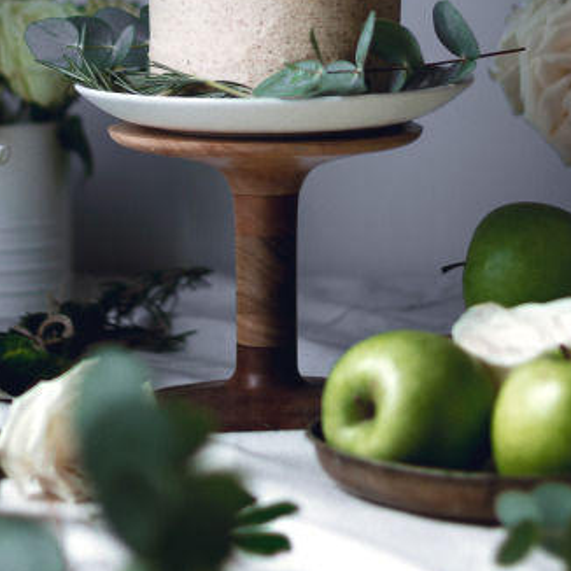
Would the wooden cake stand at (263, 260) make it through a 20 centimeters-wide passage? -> Yes
